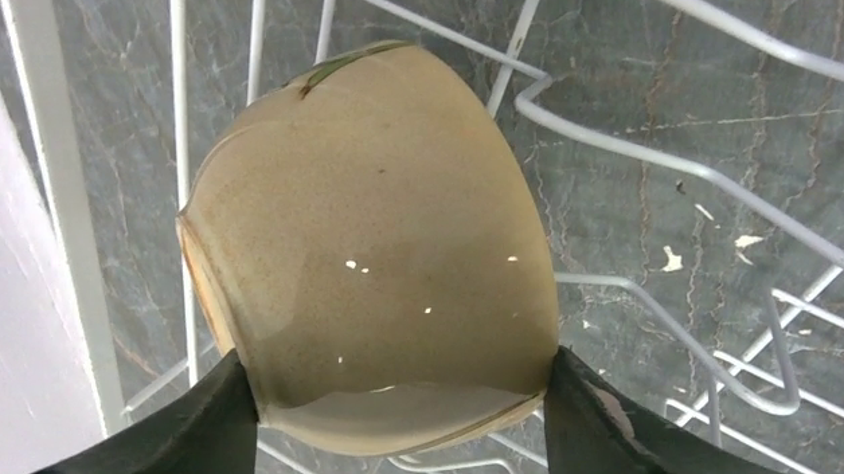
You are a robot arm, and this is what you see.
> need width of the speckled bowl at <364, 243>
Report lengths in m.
0.075
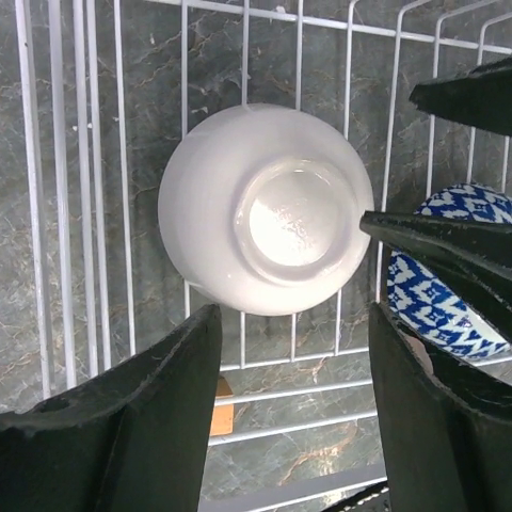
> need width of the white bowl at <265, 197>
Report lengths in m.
0.100
